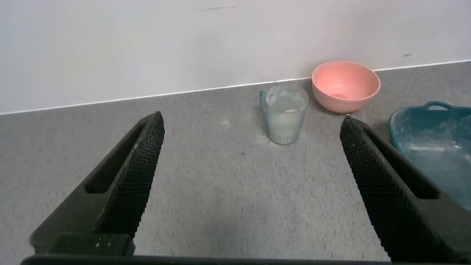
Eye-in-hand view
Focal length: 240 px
How long would the cup be if I held it up to a ruler in inches?
=> Roughly 4.9 inches
What depth would a depth sensor at the camera report for the tray in inches?
=> Roughly 18.7 inches
Depth-wise, the desk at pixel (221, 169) or the bowl: which comes first?
=> The desk
Can I get the width of the cup in inches?
=> Roughly 3.0 inches
How far from the desk is the tray at pixel (434, 140) in inches?
=> Roughly 17.1 inches
